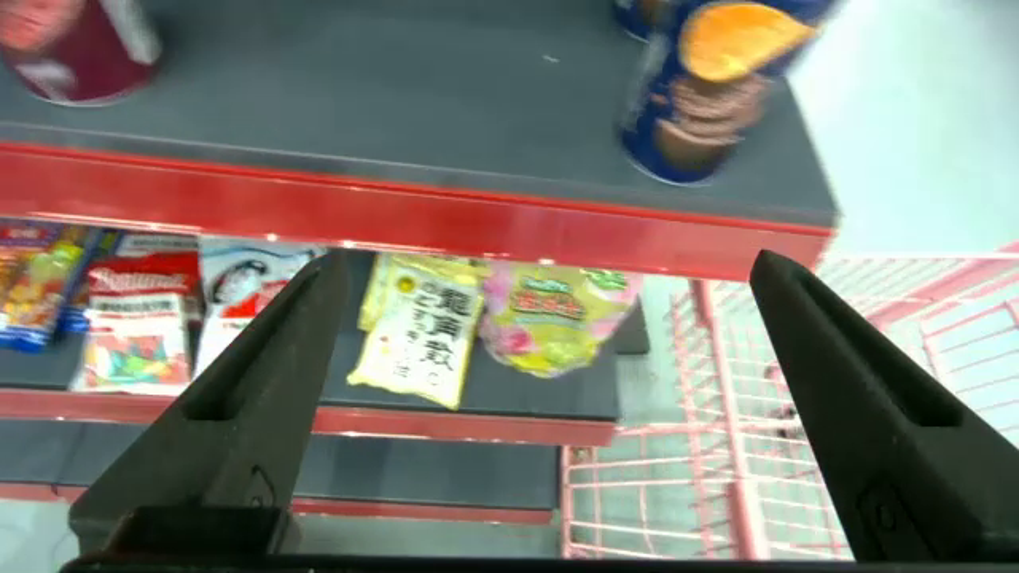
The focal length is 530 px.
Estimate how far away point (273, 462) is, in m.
0.087
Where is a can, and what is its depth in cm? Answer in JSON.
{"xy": [726, 45], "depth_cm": 22.1}
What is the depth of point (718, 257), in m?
0.301
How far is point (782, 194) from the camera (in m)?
0.289
